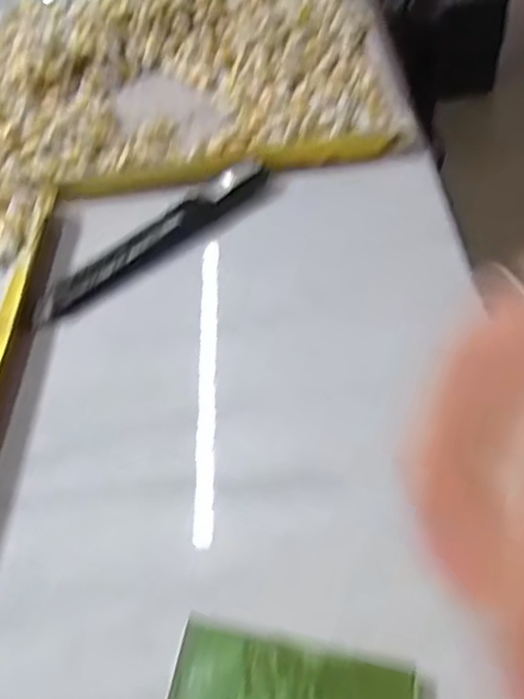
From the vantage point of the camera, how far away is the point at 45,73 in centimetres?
41.5

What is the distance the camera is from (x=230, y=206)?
0.33 m

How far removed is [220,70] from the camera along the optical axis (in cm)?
42.8

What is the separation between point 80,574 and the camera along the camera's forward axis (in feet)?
0.72

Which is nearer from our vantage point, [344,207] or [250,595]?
[250,595]

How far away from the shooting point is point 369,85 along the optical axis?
0.39m

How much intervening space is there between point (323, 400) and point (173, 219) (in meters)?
0.13

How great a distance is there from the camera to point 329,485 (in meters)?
0.24

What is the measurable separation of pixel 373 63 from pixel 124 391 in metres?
0.24

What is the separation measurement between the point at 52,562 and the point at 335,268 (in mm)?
163

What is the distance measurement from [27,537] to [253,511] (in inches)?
2.87

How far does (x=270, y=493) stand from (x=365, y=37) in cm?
29.4

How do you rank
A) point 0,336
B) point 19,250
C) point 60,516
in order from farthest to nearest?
1. point 19,250
2. point 0,336
3. point 60,516

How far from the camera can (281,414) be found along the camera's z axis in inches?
10.00

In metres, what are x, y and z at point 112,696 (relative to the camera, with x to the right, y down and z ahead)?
(-0.041, 0.095, 0.194)

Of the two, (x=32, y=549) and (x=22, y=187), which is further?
(x=22, y=187)

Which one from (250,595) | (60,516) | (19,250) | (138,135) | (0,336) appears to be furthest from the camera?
(138,135)

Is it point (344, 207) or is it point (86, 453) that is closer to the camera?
point (86, 453)

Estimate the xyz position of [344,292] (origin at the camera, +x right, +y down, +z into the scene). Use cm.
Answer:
(3.4, -2.3, 29.9)

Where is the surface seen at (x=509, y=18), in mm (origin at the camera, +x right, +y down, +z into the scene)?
(536, -717, 1615)

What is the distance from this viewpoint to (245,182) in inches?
13.46

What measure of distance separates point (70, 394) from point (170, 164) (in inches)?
5.53

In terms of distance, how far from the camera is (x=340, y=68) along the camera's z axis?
0.41 meters
